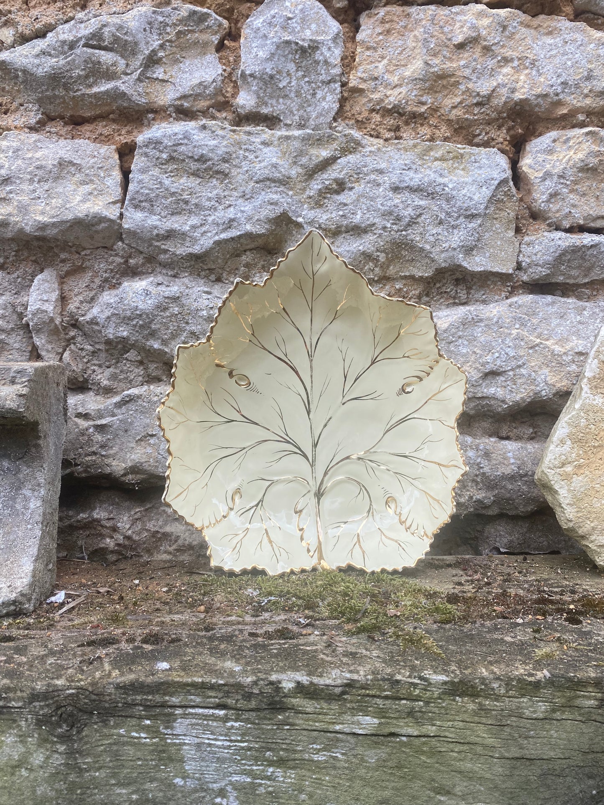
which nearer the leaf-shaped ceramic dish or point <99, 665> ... Point <99, 665>.
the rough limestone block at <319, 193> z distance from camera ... 0.670 m.
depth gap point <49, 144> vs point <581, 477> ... 0.125 m.
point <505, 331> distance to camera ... 0.664 m.
